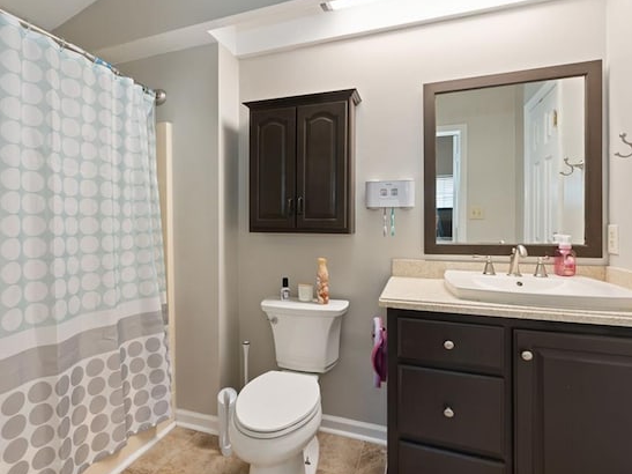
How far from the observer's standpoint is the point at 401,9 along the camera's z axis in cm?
183

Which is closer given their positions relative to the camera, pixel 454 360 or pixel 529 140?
pixel 454 360

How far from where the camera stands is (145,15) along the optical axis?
1.81m

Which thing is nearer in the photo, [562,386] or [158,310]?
[562,386]

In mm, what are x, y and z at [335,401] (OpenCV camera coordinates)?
(112, 980, 2033)

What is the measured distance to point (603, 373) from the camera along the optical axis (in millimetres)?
1182

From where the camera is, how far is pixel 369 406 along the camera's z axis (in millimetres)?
1978

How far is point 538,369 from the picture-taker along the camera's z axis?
48.7 inches

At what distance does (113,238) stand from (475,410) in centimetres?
171

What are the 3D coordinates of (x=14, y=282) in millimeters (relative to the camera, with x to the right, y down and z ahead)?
(-1104, 167, 1171)

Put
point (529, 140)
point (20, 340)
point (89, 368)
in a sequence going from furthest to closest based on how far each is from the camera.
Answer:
point (529, 140) → point (89, 368) → point (20, 340)

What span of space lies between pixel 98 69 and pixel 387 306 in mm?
1669

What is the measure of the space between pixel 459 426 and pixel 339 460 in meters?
0.78

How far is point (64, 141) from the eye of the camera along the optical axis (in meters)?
1.36

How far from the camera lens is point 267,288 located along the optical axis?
2127mm

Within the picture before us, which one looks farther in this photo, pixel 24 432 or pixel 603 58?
pixel 603 58

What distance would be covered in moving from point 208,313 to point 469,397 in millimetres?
1391

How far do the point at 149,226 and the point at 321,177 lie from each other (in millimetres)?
971

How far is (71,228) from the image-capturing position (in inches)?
54.3

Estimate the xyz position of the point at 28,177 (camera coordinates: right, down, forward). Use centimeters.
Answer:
(-110, -23, 122)

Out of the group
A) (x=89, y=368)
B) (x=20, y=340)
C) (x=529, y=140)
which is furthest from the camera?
(x=529, y=140)

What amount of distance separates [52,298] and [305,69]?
1.77 meters

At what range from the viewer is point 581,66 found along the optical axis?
164 cm
